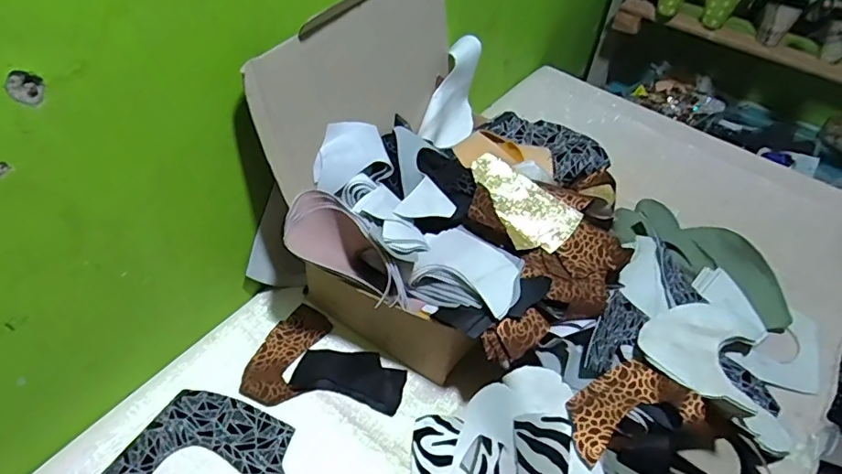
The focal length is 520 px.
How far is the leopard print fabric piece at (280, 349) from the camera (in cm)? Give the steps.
Endpoints: (310, 306), (260, 403)
Physical size ≈ 12.4 cm
Apparent size = √((310 − 260)² + (403 − 306)²) = 109 px
Distance = focal length × physical size ÷ apparent size = 520 × 12.4 ÷ 109 = 59.2 cm
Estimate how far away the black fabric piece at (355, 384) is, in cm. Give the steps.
Endpoints: (298, 361), (403, 390)
Physical size ≈ 11.9 cm
Apparent size = √((403 − 298)² + (390 − 361)²) = 109 px
Distance = focal length × physical size ÷ apparent size = 520 × 11.9 ÷ 109 = 56.8 cm
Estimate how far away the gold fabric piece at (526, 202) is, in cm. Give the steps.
Endpoints: (470, 167), (571, 235)
Physical size ≈ 12.9 cm
Apparent size = √((571 − 470)² + (235 − 167)²) = 122 px
Distance = focal length × physical size ÷ apparent size = 520 × 12.9 ÷ 122 = 55.0 cm
